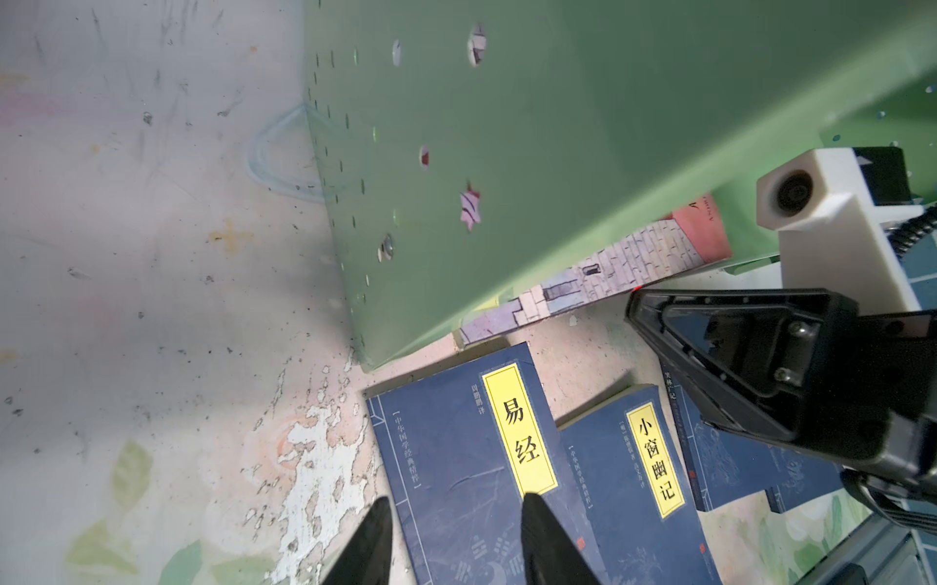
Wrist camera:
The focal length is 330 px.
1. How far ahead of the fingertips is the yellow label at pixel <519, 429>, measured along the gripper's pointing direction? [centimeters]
12.5 centimeters.
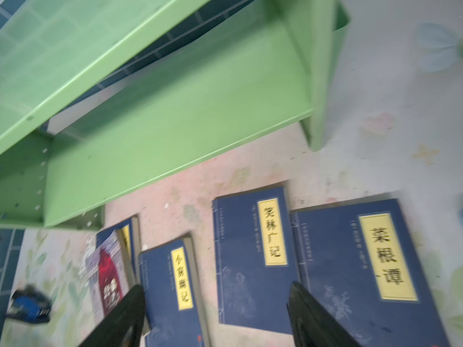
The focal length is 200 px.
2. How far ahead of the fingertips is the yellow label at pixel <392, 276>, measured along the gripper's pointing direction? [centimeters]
9.5 centimeters.
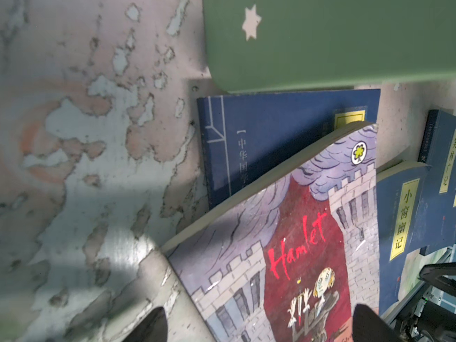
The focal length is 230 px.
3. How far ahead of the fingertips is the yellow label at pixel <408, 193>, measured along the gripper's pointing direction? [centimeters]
16.2 centimeters.
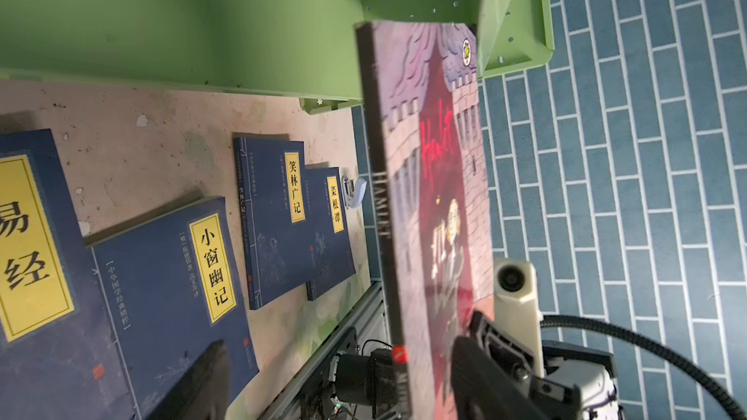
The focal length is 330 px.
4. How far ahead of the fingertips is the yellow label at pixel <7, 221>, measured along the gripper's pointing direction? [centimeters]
8.9 centimeters.
